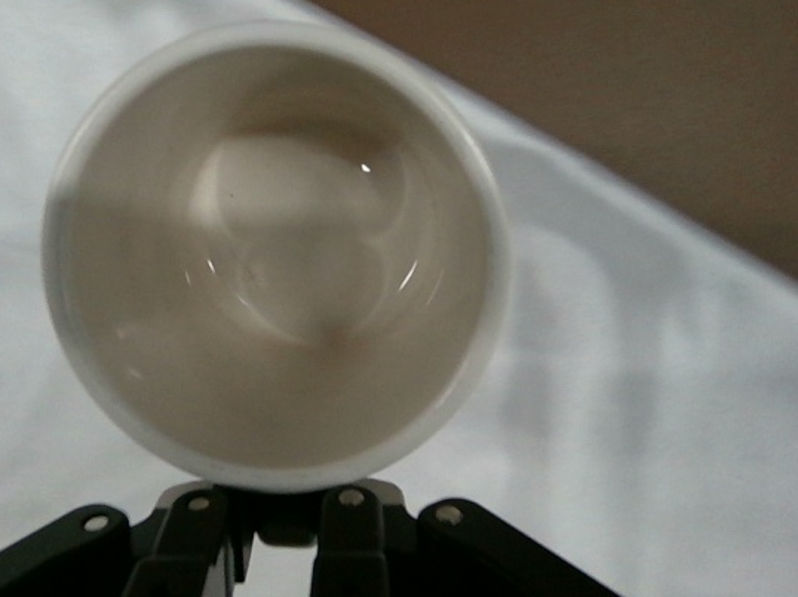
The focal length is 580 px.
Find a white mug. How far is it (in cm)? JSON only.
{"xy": [275, 234], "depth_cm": 18.5}
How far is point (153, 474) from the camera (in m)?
0.257
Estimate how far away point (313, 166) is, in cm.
18.1
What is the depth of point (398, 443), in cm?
13.6
